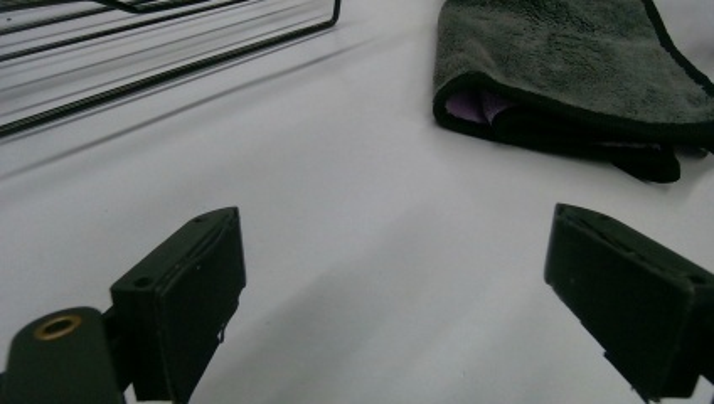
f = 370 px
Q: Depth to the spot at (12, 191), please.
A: Roughly 0.151 m
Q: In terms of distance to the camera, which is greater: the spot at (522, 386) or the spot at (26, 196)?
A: The spot at (26, 196)
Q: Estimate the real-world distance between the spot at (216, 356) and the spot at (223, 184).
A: Roughly 0.074 m
